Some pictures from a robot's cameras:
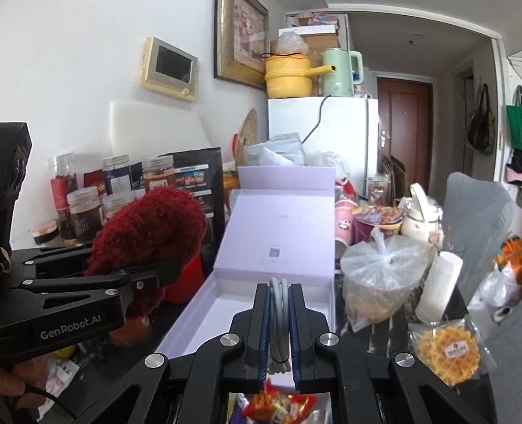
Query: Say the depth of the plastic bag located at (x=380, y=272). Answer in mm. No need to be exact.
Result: ~341 millimeters.
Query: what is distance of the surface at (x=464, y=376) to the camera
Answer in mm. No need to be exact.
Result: ~175 millimeters.
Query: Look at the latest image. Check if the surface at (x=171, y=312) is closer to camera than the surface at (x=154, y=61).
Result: Yep.
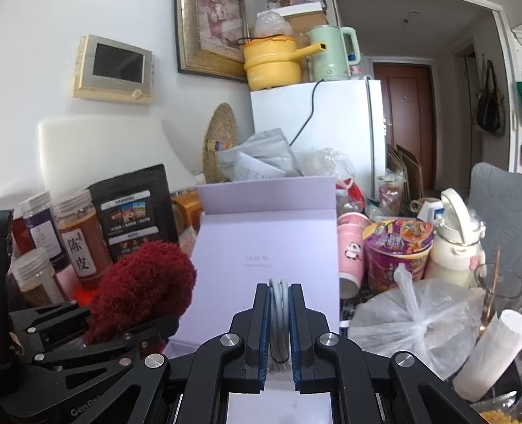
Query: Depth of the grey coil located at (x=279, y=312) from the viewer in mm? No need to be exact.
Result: ~105 millimeters.
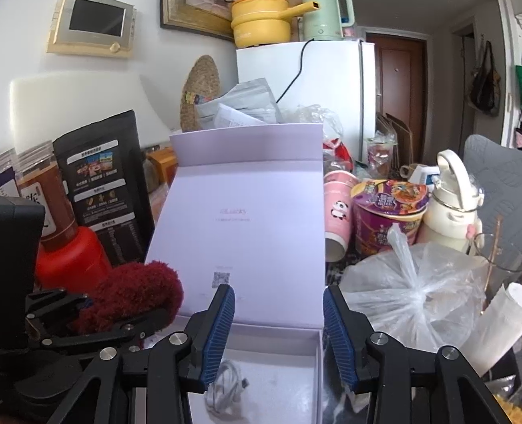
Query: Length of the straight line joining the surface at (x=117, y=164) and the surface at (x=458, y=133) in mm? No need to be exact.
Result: ~3117 millimeters.
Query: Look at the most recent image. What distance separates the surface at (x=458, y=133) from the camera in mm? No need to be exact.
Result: ~2045 millimeters.
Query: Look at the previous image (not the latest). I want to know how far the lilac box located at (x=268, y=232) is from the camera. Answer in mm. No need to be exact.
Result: ~368 millimeters.
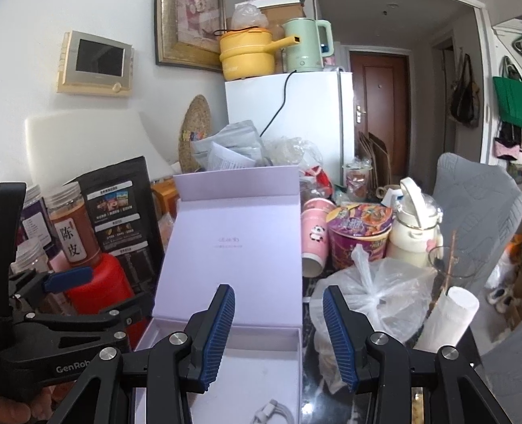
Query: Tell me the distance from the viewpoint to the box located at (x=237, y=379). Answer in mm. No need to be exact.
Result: ~275 millimeters.
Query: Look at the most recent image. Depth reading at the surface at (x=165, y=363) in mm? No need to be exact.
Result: ~66 millimeters.
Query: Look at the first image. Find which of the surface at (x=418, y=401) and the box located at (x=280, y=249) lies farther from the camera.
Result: The box located at (x=280, y=249).
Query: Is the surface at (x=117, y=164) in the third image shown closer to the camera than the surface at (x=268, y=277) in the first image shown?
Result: Yep.
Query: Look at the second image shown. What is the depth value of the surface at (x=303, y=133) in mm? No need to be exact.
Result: ~881 millimeters.
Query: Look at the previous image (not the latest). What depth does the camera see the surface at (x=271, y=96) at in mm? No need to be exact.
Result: ~449 millimeters.
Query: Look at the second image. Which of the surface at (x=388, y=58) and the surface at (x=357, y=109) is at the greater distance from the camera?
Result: The surface at (x=388, y=58).
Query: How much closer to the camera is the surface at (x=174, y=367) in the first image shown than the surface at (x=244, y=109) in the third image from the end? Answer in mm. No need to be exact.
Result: 966 millimeters.
